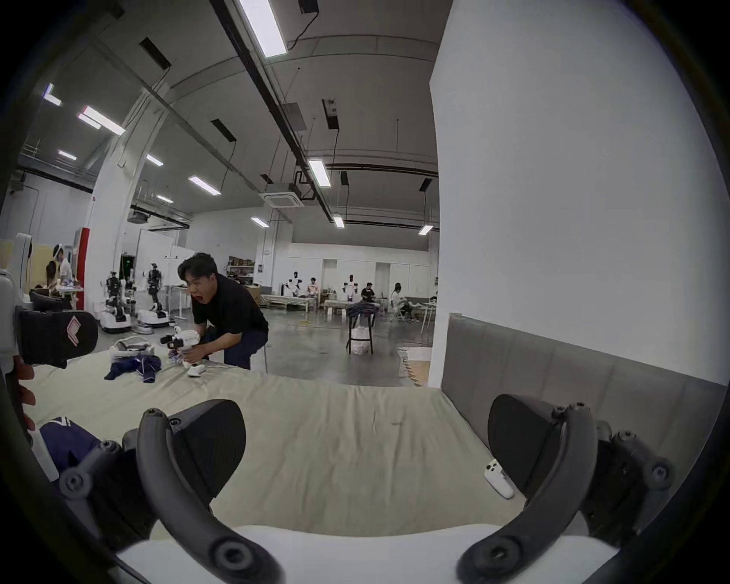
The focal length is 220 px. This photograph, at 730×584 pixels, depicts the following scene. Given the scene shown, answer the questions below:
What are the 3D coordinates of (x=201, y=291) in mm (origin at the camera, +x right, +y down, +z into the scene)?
(-917, -4, 992)

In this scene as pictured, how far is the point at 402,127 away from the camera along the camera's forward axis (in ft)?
15.432

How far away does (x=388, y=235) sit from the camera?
27.024 ft

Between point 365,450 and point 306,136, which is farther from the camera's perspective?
point 306,136

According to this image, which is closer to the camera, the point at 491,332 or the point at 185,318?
the point at 491,332

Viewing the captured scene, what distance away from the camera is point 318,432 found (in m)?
0.590

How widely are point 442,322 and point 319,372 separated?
66.36 inches

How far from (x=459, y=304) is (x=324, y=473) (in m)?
0.985

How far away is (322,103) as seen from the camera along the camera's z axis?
12.832 ft

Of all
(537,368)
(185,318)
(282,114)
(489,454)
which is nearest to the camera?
(537,368)

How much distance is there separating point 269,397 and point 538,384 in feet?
2.991

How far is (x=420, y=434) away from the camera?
60.9 cm

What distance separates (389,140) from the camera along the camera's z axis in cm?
522.4

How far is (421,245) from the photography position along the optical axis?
821.7 centimetres

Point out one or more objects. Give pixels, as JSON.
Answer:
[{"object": "white handset", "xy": [500, 479]}, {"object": "crumpled navy garment", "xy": [134, 365]}]

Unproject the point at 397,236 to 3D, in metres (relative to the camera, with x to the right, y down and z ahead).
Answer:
(1.270, -2.203, 8.228)

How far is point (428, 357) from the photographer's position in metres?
3.074

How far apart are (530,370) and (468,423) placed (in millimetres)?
382
